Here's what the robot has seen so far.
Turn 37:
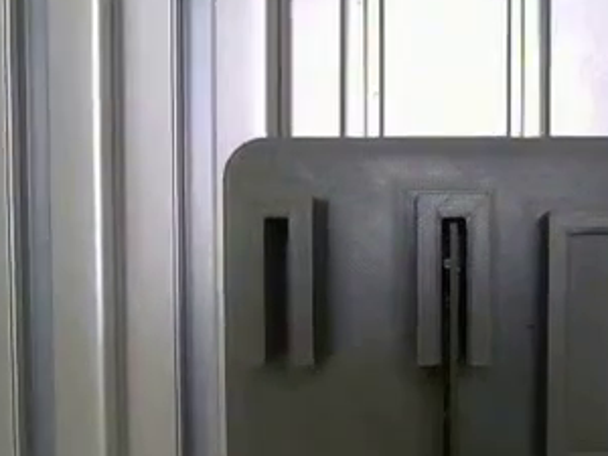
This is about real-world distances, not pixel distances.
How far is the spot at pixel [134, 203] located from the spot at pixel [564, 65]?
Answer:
~10.8 cm.
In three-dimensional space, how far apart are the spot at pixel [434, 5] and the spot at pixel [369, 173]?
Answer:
~4.4 cm.
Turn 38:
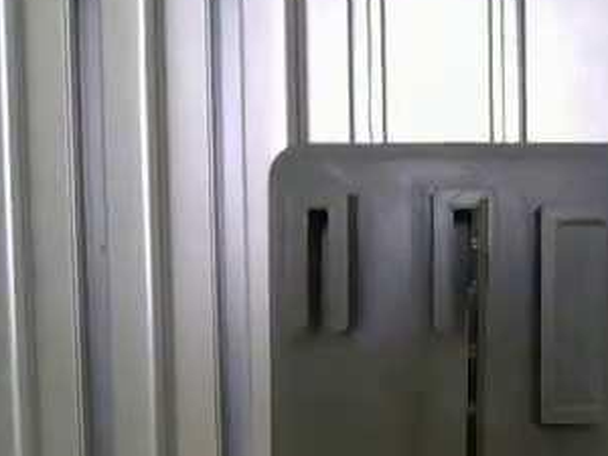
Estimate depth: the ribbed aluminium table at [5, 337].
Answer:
~24.0 cm.
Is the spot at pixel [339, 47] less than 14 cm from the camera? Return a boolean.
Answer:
False
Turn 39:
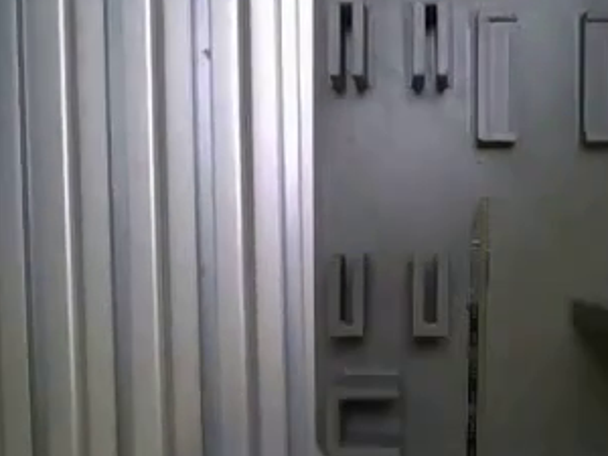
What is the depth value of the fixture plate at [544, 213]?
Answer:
~35.1 cm.
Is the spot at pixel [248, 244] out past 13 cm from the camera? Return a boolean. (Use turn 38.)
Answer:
True
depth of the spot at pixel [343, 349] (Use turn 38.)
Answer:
~21.7 cm.
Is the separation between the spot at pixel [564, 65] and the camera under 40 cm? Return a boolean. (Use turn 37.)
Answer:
True
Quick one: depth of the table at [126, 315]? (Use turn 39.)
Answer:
~38.0 cm.
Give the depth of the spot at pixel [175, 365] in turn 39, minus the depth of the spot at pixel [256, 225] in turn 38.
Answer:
14.4 cm.
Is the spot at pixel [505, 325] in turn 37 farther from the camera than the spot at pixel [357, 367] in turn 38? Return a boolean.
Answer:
False
